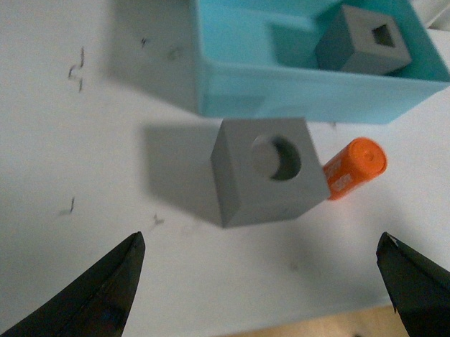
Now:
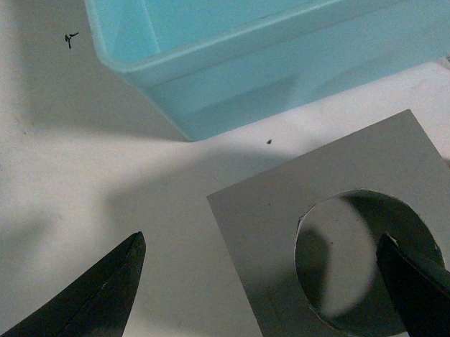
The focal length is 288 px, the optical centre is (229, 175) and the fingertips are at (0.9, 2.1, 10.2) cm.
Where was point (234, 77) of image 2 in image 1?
[242, 84]
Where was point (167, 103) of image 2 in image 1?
[210, 84]
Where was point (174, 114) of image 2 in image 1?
[208, 91]
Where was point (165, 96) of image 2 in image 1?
[211, 80]
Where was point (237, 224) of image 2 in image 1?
[233, 132]
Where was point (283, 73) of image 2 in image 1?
[260, 93]
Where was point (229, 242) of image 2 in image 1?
[228, 137]
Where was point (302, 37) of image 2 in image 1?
[273, 79]
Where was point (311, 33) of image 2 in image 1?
[276, 79]
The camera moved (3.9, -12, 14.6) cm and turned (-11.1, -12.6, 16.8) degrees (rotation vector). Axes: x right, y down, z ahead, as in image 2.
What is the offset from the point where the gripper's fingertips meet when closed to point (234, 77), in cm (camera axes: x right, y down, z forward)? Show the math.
Same point in image 1: (242, 84)
Lens distortion: small
With the camera's turn undone = (242, 84) rotated by (11.1, 12.6, -16.8) degrees = (271, 5)
Shift in y = 5 - 77 = -72 px
Pixels from centre = 5 - 175 = -170 px
Depth = (focal length * move down - pixels from centre * move ahead) / shift = (288 * (-12) - (-170) * 14.6) / (-72) = (-3456 - (-2482)) / (-72) = -974 / (-72) = 13.5 cm
Right of the camera = (x - centre x) * depth / focal length = (234 - 229) * 13.5 / 288 = 0.2 cm
Down from the camera = (y - centre y) * depth / focal length = (77 - 175) * 13.5 / 288 = -4.6 cm
Offset = (right, down, depth) - fingertips = (0.2, -4.6, 13.5) - (0.9, 2.1, 10.2) = (-0.7, -6.7, 3.3) cm
Between the fingers? no
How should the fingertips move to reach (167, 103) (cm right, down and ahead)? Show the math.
Same point in image 1: (210, 84)
Lens distortion: small
With the camera's turn undone = (210, 84) rotated by (11.1, 12.6, -16.8) degrees = (238, 19)
Shift in y = 19 - 103 = -84 px
Pixels from centre = 19 - 175 = -156 px
Depth = (focal length * move down - pixels from centre * move ahead) / shift = (288 * (-12) - (-156) * 14.6) / (-84) = (-3456 - (-2277.6)) / (-84) = -1178.4 / (-84) = 14.0 cm
Right of the camera = (x - centre x) * depth / focal length = (167 - 229) * 14.0 / 288 = -3.0 cm
Down from the camera = (y - centre y) * depth / focal length = (103 - 175) * 14.0 / 288 = -3.5 cm
Offset = (right, down, depth) - fingertips = (-3.0, -3.5, 14.0) - (0.9, 2.1, 10.2) = (-3.9, -5.6, 3.8) cm
Between the fingers? no
